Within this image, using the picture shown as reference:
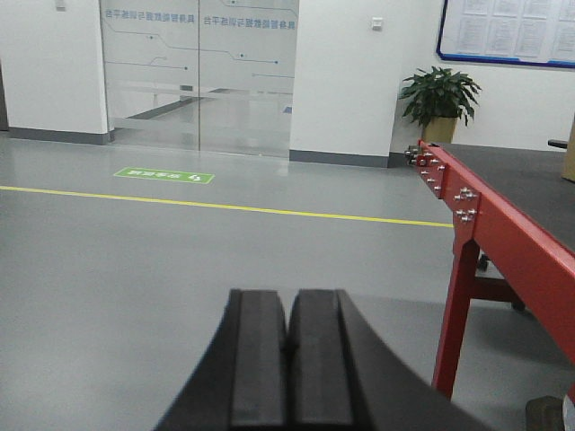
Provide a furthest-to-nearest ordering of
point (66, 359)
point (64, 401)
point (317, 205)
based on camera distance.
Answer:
point (317, 205), point (66, 359), point (64, 401)

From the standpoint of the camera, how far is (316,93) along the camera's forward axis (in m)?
4.015

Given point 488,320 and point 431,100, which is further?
point 431,100

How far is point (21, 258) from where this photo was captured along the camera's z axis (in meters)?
2.081

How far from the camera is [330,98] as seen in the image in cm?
401.6

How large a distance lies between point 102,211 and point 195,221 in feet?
1.870

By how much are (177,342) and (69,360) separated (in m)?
0.334

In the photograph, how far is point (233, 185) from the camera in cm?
335.9

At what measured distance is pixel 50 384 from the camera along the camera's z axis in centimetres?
133.9

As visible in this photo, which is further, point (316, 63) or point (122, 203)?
point (316, 63)

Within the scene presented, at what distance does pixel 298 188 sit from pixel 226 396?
10.826 ft

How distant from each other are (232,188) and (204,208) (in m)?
0.481

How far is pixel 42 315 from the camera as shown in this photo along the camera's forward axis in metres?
1.667

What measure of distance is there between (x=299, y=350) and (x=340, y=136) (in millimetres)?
4089

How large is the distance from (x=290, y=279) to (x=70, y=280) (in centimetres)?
93.8

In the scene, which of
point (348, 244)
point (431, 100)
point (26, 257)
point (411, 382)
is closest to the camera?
point (411, 382)

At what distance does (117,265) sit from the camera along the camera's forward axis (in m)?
2.062

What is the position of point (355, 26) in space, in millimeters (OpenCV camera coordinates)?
(562, -1479, 3826)

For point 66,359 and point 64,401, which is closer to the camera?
point 64,401

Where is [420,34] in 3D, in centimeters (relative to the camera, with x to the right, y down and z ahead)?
(115.3, -145.7, 396.1)

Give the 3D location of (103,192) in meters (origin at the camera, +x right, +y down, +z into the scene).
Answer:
(-1.248, -0.056, 3.047)

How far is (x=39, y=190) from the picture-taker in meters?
2.999

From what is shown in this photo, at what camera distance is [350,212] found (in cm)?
291.7
